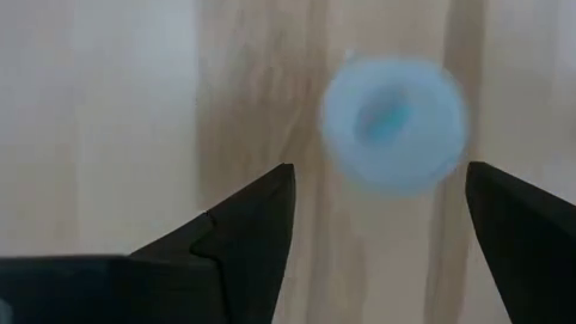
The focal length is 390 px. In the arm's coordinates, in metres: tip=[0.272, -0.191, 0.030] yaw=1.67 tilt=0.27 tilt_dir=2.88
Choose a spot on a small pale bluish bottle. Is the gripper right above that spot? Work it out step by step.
Small pale bluish bottle: at (392, 124)
Where the gripper would land: (363, 155)
Gap right in the image ≈ 0.011 m
Gap up in the image ≈ 0.012 m
Image right, in the arm's axes = (cos(yaw), sin(yaw)) = (cos(1.67), sin(1.67)) = (-0.099, 0.995)
Image up, in the arm's axes = (-sin(yaw), cos(yaw)) = (-0.995, -0.099)
Move = gap right × image right + gap up × image up = 0.011 × (-0.099, 0.995) + 0.012 × (-0.995, -0.099) = (-0.013, 0.010) m
Target = tip + move = (0.272, -0.191) + (-0.013, 0.010) = (0.259, -0.181) m
Distance to move = √((-0.013)² + 0.010²) = 0.016 m
Lined up (within 0.02 m)? 0.016 < 0.02, so yes
